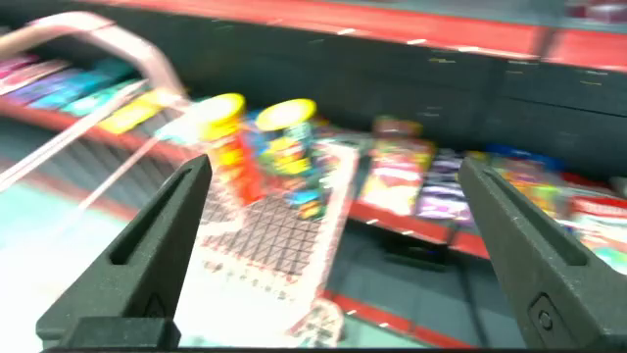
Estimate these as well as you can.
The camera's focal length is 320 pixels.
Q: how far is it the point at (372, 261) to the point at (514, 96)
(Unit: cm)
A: Straight line: 64.1 centimetres.
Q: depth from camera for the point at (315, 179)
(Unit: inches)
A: Somewhere near 21.5 inches.
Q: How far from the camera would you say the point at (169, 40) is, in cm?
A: That's 104.9 centimetres.
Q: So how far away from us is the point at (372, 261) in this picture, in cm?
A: 108.7 centimetres from the camera.
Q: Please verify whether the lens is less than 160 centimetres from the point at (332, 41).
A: Yes
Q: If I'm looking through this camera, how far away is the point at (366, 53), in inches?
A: The point at (366, 53) sits about 32.5 inches away.
